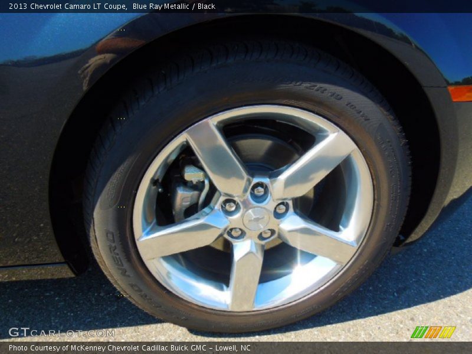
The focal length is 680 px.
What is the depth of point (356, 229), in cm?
155.2
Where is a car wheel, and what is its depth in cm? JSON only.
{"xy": [245, 186], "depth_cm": 146.9}
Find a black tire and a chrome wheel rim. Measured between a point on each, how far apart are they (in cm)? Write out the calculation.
Black tire: at (216, 94), depth: about 136.2 cm
Chrome wheel rim: at (256, 215), depth: about 150.6 cm
Gap in the image plane: about 26.1 cm
Depth gap = 150.6 - 136.2 = 14.4 cm
Total distance = sqrt(gap in the image plane^2 + depth gap^2) = sqrt(26.1^2 + 14.4^2) = 29.8 cm
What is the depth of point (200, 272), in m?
1.617
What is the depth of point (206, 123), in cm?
138.5
